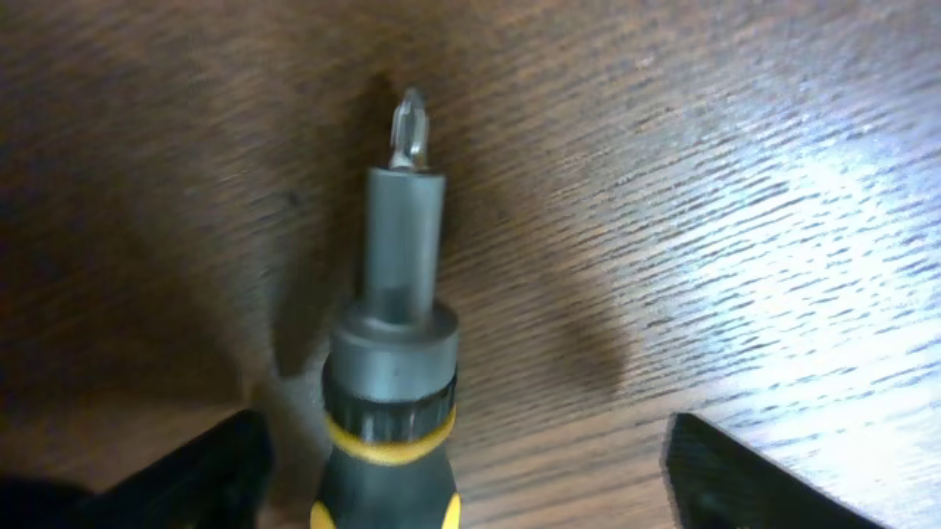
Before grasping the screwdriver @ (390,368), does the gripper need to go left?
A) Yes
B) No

A) Yes

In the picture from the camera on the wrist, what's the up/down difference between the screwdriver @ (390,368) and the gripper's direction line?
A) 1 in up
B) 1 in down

A) 1 in up

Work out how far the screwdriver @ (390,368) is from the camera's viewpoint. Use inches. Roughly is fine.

3 in

